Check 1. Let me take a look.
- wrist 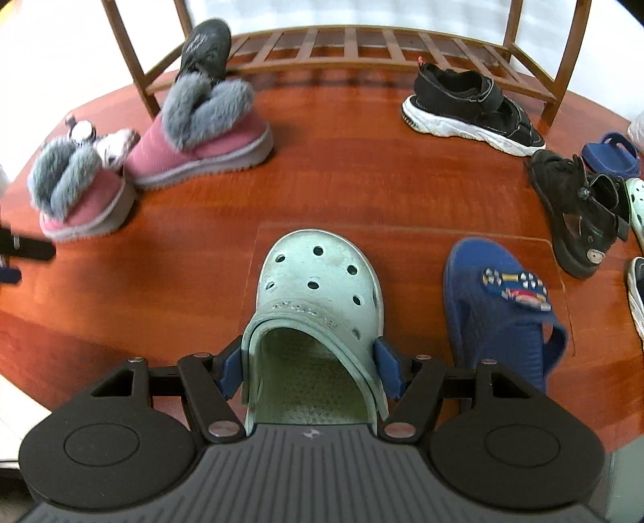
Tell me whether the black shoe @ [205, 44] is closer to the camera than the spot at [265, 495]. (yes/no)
no
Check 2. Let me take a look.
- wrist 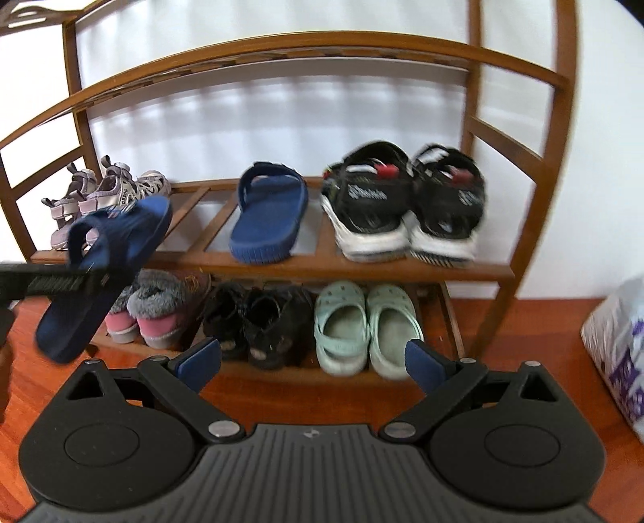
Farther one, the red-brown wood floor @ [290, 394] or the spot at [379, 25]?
red-brown wood floor @ [290, 394]
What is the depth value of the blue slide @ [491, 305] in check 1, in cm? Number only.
16.1
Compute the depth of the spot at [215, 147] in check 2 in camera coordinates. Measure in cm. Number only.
44.1
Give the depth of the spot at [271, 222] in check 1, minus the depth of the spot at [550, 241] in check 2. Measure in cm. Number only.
-21.1
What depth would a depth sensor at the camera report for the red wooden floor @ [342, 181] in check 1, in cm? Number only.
27.8
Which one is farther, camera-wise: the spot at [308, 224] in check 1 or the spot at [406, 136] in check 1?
spot at [406, 136] in check 1
